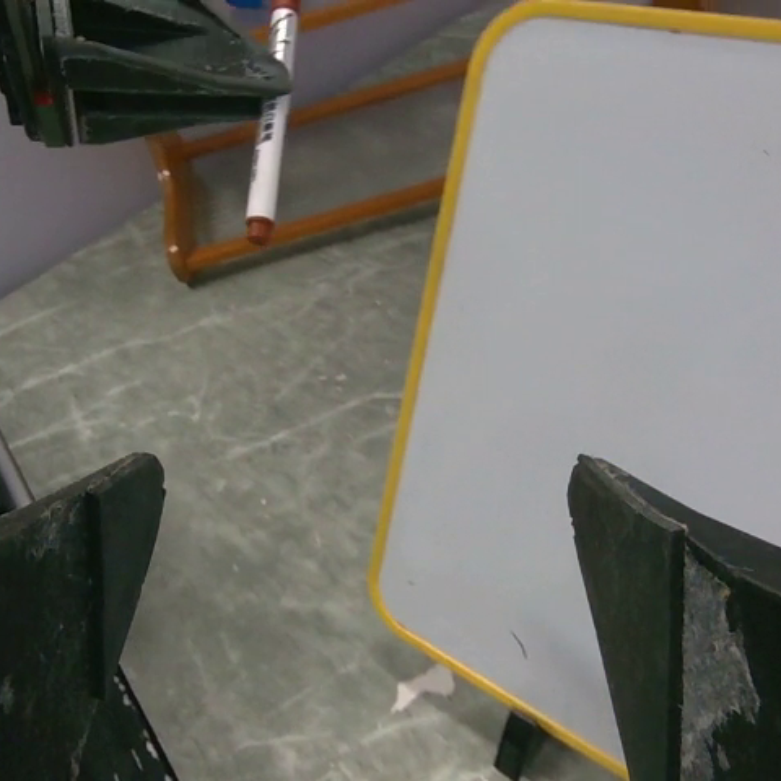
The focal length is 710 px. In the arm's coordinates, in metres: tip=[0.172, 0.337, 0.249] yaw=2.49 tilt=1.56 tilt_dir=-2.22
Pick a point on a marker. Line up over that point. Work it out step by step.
Marker: pixel (261, 204)
Going straight down, the gripper lands at: (481, 748)
Offset right in the image: about -0.047 m
Offset up in the image: about 0.136 m
Image right, in the arm's axes = (cos(yaw), sin(yaw)) = (cos(2.49), sin(2.49)) = (-0.795, 0.606)
Image up, in the arm's axes = (-sin(yaw), cos(yaw)) = (-0.606, -0.795)
Move = offset right * image right + offset up * image up = -0.047 * (-0.795, 0.606) + 0.136 * (-0.606, -0.795) = (-0.045, -0.137) m
Goal = tip + move = (0.172, 0.337) + (-0.045, -0.137) = (0.127, 0.200) m
Distance to move = sqrt((-0.045)^2 + (-0.137)^2) = 0.144 m
Already lined up (within 0.02 m)? 0.144 >= 0.02, so no
